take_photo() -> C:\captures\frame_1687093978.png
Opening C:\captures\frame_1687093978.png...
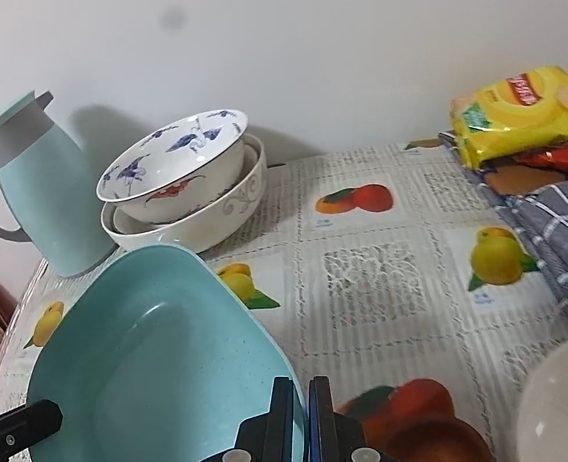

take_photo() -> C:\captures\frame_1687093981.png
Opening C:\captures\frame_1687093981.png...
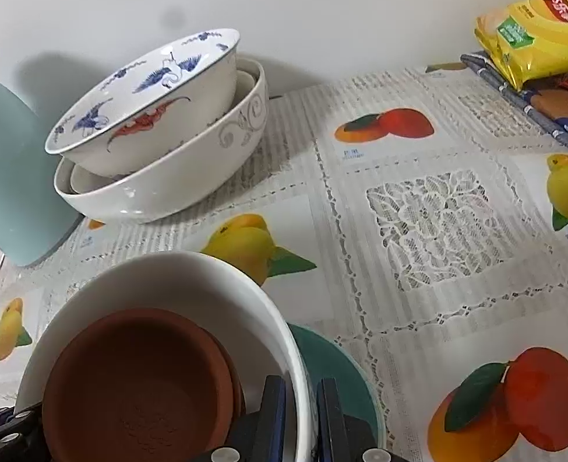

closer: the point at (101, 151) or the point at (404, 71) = The point at (101, 151)
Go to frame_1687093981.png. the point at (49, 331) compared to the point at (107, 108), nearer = The point at (49, 331)
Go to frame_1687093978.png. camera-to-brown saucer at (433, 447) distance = 16.4cm
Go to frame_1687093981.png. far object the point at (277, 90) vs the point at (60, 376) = The point at (277, 90)
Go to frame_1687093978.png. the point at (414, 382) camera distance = 21.5cm
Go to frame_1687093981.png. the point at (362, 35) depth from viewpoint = 35.2cm
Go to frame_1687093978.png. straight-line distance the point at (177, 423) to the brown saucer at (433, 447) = 14.2cm
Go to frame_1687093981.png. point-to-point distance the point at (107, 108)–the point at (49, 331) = 26.5cm
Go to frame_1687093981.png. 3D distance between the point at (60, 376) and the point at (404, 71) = 40.4cm
